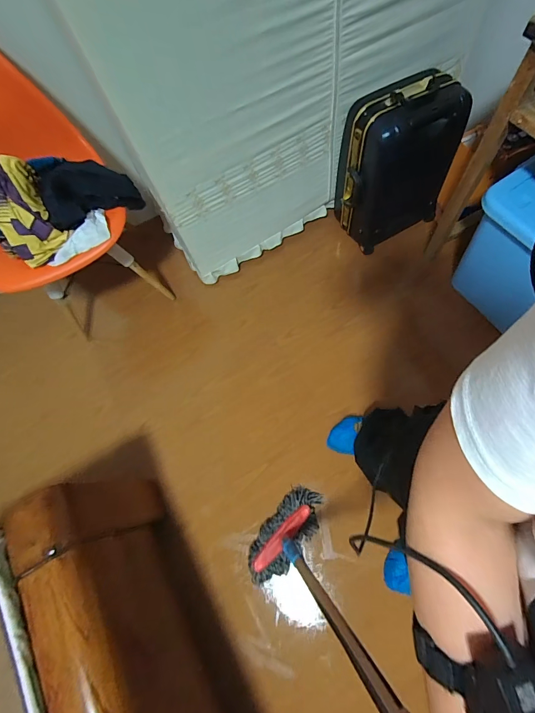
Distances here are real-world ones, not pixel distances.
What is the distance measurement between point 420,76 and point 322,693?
172.3 cm

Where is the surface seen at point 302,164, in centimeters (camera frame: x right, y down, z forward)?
(12.1, -66.2, 108.0)

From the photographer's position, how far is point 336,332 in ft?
4.053

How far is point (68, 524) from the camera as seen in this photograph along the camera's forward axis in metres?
0.750

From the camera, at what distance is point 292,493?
108.6 centimetres

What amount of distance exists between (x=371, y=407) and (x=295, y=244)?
717 mm

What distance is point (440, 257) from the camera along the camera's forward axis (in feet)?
4.203

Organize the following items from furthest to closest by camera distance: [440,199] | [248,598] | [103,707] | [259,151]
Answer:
1. [440,199]
2. [248,598]
3. [259,151]
4. [103,707]

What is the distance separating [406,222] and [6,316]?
162.6 centimetres

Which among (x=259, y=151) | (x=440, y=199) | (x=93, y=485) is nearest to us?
(x=93, y=485)

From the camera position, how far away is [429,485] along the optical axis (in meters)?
0.266

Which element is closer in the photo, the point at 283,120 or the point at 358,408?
the point at 283,120

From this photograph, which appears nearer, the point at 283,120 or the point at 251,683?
the point at 283,120

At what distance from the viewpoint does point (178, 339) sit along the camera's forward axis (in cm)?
135.8

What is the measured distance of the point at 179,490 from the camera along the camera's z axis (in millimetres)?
1182

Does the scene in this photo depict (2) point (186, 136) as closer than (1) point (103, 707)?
No

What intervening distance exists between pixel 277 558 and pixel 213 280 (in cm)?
96.3

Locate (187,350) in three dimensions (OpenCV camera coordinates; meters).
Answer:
(-0.299, -0.037, 1.330)

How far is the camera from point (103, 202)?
3.183 feet

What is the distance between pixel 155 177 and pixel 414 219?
3.298 feet

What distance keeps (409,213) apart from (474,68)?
525mm

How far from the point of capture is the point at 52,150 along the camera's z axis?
3.357 feet

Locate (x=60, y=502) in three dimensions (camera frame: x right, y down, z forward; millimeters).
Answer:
(-416, 285, 767)
